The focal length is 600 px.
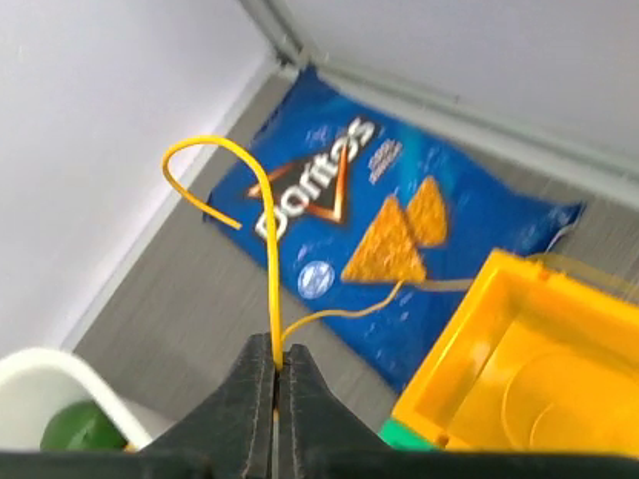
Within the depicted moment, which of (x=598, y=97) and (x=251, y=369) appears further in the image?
(x=598, y=97)

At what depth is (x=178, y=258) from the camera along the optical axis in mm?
591

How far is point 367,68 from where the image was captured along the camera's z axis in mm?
634

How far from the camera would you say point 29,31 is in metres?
0.491

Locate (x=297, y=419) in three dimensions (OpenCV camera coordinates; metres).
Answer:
(-0.004, 0.028, 0.093)

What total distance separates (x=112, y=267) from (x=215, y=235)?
0.438 ft

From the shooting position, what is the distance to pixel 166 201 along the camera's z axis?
0.635 meters

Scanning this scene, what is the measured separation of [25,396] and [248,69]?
1.335ft

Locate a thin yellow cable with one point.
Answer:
[274,278]

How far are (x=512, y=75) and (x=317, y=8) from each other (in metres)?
0.203

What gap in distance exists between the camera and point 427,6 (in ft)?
1.555

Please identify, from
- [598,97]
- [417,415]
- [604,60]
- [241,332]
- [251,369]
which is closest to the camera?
[251,369]

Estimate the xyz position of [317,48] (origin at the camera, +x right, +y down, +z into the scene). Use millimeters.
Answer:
(-3, -204, 663)

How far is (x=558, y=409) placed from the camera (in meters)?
0.383

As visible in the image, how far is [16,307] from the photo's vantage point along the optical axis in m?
0.576

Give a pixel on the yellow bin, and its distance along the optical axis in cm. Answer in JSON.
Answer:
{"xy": [593, 409], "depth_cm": 37.5}

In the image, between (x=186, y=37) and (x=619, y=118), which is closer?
(x=619, y=118)

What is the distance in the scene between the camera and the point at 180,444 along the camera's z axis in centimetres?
8.1

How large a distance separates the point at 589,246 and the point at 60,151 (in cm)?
45.0
